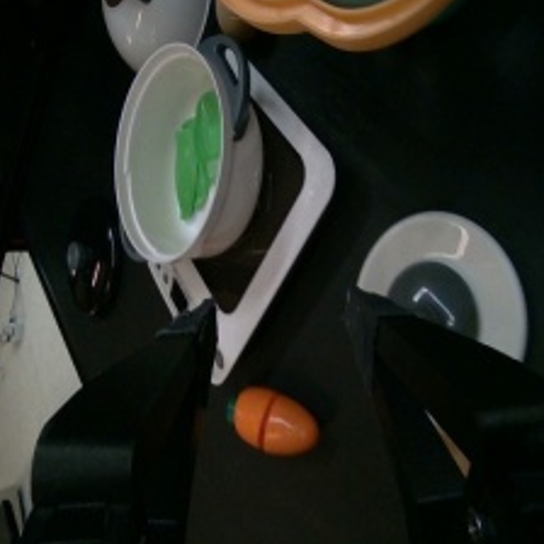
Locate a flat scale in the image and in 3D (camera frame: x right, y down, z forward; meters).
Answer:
(275, 219), at (0.002, -0.028, 0.276)

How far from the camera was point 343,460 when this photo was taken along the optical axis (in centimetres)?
27.1

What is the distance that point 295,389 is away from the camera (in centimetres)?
29.7

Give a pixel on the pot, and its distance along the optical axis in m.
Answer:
(154,171), 0.316 m

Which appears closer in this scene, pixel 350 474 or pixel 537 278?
pixel 537 278

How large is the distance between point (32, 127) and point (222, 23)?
1.461ft

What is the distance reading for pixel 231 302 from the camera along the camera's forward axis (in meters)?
0.30

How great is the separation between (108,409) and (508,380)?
8.3cm

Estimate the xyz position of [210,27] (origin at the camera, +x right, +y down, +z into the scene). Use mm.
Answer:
(-59, -174, 358)

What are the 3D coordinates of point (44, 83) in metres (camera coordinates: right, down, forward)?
(-0.354, -0.220, 0.578)

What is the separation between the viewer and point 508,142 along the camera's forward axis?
22.0 centimetres

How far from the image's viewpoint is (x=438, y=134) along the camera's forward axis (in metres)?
0.24

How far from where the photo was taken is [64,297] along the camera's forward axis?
519 mm

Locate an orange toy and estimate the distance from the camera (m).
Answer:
(275,418), 0.276 m

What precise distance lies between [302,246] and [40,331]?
1.693ft

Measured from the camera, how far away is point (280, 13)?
17.2 cm

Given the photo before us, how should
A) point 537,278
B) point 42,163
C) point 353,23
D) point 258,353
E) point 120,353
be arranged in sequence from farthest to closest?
point 42,163 → point 120,353 → point 258,353 → point 537,278 → point 353,23

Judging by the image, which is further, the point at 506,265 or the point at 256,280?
the point at 256,280

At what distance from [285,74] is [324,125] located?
5.4 centimetres

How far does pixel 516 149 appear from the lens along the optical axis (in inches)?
8.57

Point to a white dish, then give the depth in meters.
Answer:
(445, 285), 0.232 meters
